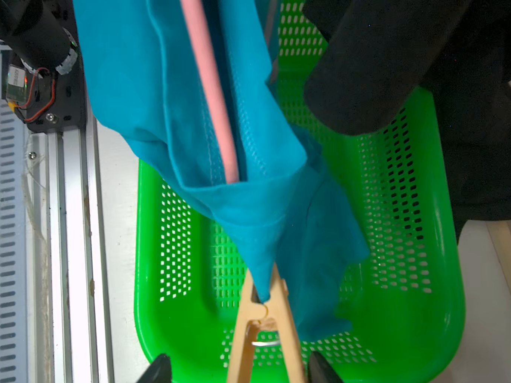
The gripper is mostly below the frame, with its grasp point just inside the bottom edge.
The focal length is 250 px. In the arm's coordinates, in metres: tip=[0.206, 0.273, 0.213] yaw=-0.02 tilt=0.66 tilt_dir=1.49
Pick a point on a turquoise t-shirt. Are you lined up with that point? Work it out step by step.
Turquoise t-shirt: at (166, 97)
Where the gripper would land if lowered straight down: (242, 363)
Gap right in the picture ≈ -0.029 m
Gap up in the picture ≈ 0.090 m
Picture right, in the arm's axes = (cos(yaw), sin(yaw)) = (cos(-0.02), sin(-0.02)) = (1.000, -0.020)
Picture up, in the arm's axes = (-sin(yaw), cos(yaw)) = (0.020, 1.000)
Move = gap right × picture right + gap up × picture up = -0.029 × (1.000, -0.020) + 0.090 × (0.020, 1.000) = (-0.027, 0.091) m
Target = tip + move = (0.206, 0.273) + (-0.027, 0.091) = (0.179, 0.364) m
Length of the move = √((-0.027)² + 0.091²) = 0.095 m
Lined up (within 0.02 m)? 0.095 ≥ 0.02, so no
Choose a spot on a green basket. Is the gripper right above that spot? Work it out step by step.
Green basket: at (399, 310)
Where the gripper would land if lowered straight down: (242, 363)
Gap right in the picture ≈ 0.160 m
Gap up in the picture ≈ 0.002 m
Picture right, in the arm's axes = (cos(yaw), sin(yaw)) = (cos(-0.02), sin(-0.02)) = (1.000, -0.020)
Picture up, in the arm's axes = (-sin(yaw), cos(yaw)) = (0.020, 1.000)
Move = gap right × picture right + gap up × picture up = 0.160 × (1.000, -0.020) + 0.002 × (0.020, 1.000) = (0.160, -0.001) m
Target = tip + move = (0.206, 0.273) + (0.160, -0.001) = (0.366, 0.272) m
Length of the move = √(0.160² + (-0.001)²) = 0.160 m
Lined up (within 0.02 m)? 0.160 ≥ 0.02, so no
